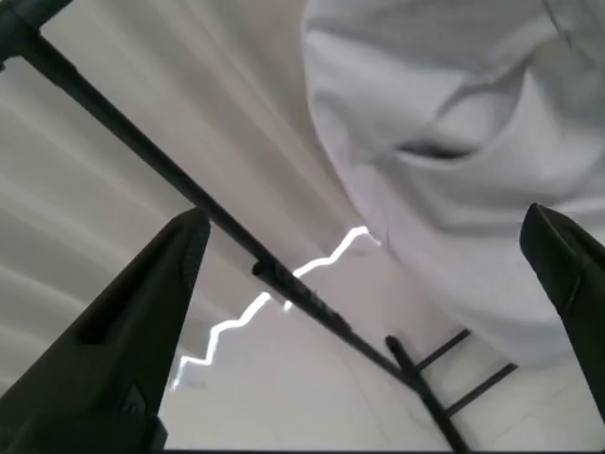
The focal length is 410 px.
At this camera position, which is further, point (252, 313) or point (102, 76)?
point (252, 313)

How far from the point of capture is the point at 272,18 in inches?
40.35

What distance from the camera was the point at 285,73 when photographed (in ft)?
3.67

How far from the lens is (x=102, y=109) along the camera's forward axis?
409 millimetres

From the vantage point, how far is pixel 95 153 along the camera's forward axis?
1.06m

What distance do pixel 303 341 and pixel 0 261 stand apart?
2.969 ft

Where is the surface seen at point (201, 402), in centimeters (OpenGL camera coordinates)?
(-36.5, -64.2, -151.8)

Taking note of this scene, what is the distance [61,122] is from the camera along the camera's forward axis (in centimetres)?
99.7

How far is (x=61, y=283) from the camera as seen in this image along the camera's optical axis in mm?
1224

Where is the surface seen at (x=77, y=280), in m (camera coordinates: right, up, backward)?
(-0.655, -0.157, -1.246)

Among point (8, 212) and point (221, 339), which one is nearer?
point (8, 212)

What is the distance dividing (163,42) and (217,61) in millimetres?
130

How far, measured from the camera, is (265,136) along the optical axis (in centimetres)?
122.3

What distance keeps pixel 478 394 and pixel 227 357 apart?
0.92 m

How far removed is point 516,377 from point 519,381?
12mm

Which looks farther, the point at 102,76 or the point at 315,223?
the point at 315,223

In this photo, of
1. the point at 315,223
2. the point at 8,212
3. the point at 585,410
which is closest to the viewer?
the point at 585,410

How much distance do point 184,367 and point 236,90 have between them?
108.6 centimetres

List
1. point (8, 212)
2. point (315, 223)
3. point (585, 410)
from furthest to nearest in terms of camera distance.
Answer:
point (315, 223)
point (8, 212)
point (585, 410)

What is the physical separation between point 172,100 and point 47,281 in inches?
24.72

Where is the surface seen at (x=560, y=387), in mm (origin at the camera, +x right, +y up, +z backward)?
(631, -393, -949)

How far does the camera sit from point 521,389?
997 millimetres

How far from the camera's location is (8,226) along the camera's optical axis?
1.09 m
